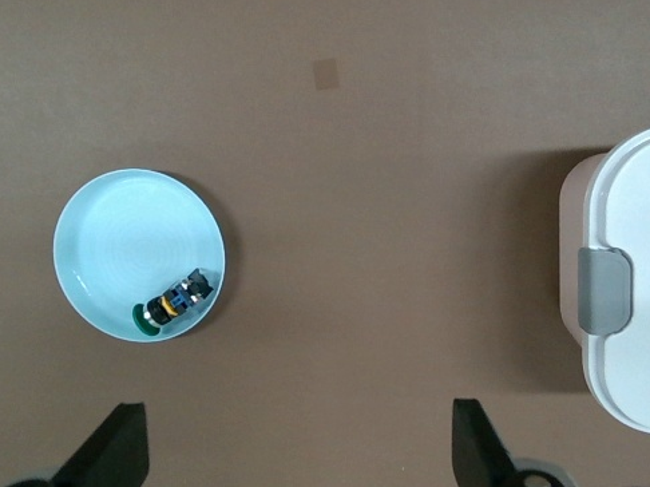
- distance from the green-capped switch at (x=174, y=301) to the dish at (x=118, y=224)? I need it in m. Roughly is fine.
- 0.11 m
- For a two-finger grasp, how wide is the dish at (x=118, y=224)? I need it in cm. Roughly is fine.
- 19 cm
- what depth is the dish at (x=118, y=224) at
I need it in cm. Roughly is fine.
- 56 cm
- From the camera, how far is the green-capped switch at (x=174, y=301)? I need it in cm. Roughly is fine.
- 52 cm
